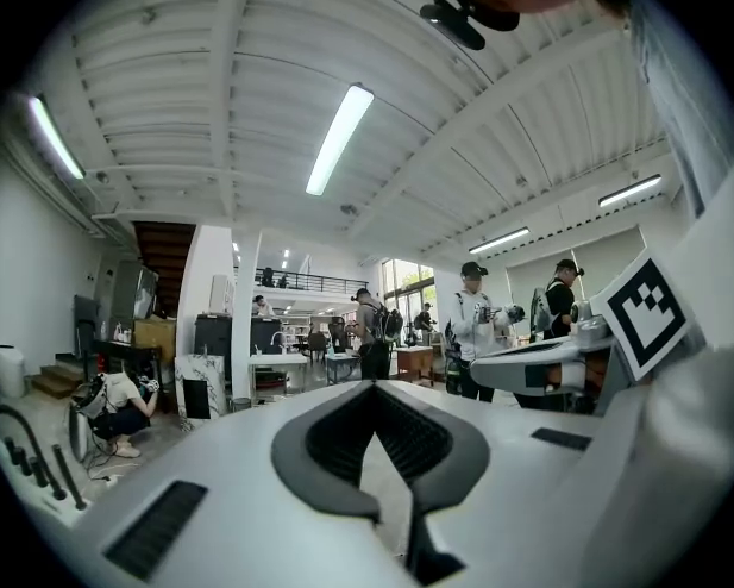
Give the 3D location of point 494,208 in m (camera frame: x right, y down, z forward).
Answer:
(2.019, -1.365, 2.336)

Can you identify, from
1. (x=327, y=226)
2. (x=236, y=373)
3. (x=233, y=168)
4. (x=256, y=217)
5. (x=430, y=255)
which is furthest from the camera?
(x=430, y=255)

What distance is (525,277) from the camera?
3543mm

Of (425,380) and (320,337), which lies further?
(320,337)

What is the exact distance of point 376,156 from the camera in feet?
5.35

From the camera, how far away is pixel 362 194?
2.23 m

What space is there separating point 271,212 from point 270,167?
899 mm

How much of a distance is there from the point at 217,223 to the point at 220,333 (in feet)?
5.21

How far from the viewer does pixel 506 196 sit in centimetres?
203.1

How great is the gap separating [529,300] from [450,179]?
3610mm

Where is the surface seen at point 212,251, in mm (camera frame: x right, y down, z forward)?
(-2857, -780, 2696)

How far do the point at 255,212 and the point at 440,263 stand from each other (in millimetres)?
4028

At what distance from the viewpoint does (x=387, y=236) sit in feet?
10.93

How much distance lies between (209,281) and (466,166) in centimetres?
440.1

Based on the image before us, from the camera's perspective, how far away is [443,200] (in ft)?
7.52

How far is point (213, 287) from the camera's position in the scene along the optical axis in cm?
292.1

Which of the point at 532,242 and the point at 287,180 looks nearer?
the point at 287,180

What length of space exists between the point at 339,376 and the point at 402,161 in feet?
9.73

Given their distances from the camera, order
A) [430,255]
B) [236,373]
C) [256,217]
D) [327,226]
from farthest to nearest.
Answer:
[430,255] > [327,226] > [256,217] > [236,373]

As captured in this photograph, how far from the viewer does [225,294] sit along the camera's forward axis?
305.9 cm

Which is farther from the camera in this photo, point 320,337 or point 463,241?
point 320,337

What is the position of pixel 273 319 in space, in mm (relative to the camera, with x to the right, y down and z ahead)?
(-1387, 377, 2473)

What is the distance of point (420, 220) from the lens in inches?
111.17
